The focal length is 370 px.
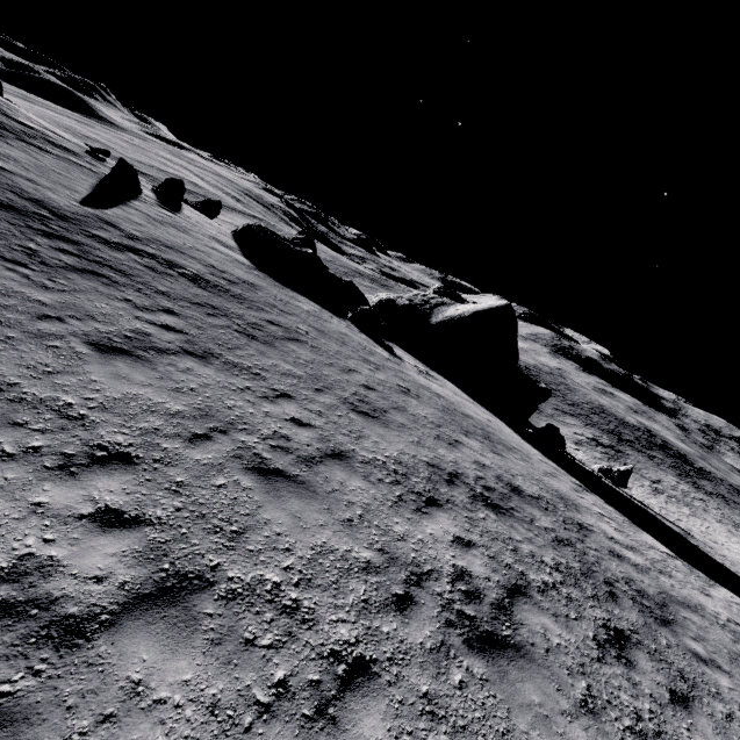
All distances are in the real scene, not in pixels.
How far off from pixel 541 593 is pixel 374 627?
13.1 ft

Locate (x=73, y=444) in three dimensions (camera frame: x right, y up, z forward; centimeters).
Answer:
(-401, -101, 503)

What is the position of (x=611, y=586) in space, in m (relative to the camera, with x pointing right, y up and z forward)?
(5.51, -4.93, 8.49)

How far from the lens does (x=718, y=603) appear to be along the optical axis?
426 inches

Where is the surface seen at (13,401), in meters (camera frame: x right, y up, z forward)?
(-4.98, -0.44, 5.18)

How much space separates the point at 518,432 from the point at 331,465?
14.6 meters

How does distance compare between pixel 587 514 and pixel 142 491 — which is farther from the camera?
pixel 587 514

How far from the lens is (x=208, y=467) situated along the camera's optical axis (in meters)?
5.79

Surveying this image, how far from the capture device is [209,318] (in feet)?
35.3

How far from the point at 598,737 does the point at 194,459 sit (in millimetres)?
6727

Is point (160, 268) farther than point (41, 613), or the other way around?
point (160, 268)

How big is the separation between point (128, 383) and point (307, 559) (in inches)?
175

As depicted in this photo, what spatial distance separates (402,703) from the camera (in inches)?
161

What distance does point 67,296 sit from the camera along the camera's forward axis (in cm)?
821

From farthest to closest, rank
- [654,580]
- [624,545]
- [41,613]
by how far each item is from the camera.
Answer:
1. [624,545]
2. [654,580]
3. [41,613]

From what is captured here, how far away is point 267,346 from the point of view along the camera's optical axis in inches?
433

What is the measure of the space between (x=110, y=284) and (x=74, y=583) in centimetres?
843

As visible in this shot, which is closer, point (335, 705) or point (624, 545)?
point (335, 705)

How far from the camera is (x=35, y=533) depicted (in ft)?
12.7

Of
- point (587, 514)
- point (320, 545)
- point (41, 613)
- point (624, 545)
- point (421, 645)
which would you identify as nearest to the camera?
point (41, 613)

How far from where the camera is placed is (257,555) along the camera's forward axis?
4.85m

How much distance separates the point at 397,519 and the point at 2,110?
103 feet

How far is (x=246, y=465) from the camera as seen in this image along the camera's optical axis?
6.23 m
